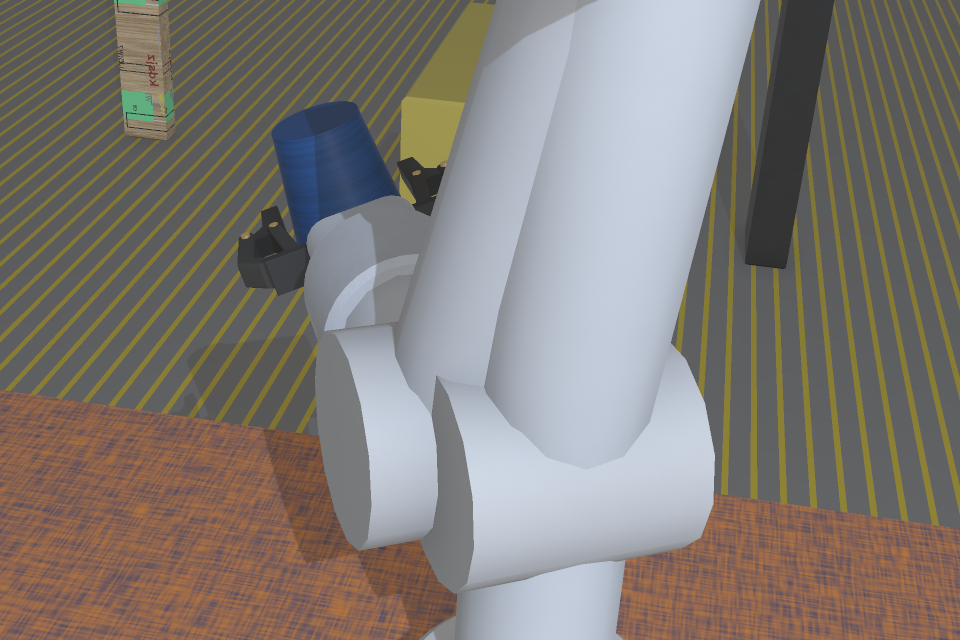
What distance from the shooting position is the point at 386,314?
51.4 cm

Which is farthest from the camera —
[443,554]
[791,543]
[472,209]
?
[791,543]

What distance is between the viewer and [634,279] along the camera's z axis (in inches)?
15.02

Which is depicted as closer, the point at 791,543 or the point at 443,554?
the point at 443,554

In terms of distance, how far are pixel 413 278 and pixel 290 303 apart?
1773 mm

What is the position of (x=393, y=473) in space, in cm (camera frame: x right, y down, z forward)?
(-2.9, 5.1, 44.4)

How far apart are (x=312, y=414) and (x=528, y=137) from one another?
5.167ft

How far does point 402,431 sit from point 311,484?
25.0 cm

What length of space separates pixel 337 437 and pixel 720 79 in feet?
0.668

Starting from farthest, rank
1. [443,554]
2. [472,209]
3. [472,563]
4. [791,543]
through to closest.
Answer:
1. [791,543]
2. [443,554]
3. [472,563]
4. [472,209]

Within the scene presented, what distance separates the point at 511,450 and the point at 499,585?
2.51 inches

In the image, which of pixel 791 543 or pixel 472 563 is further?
pixel 791 543

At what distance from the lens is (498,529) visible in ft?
1.385

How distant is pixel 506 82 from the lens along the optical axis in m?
0.363

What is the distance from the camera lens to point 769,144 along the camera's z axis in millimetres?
2289

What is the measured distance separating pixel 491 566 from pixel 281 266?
25.3 centimetres

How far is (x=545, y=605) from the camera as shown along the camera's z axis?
46.0cm

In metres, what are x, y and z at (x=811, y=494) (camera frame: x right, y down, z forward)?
(0.444, 0.234, 1.803)

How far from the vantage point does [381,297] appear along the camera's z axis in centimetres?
52.7

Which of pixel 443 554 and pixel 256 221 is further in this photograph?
pixel 256 221

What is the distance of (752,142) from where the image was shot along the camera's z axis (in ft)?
9.633

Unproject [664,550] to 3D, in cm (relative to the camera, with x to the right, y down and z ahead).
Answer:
(6.4, 8.0, 46.9)

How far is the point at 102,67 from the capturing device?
314.5 cm
